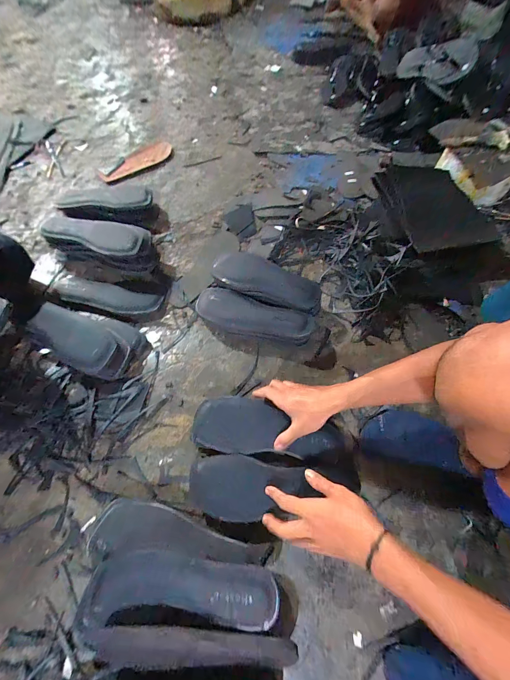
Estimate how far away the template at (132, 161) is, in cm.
88.4
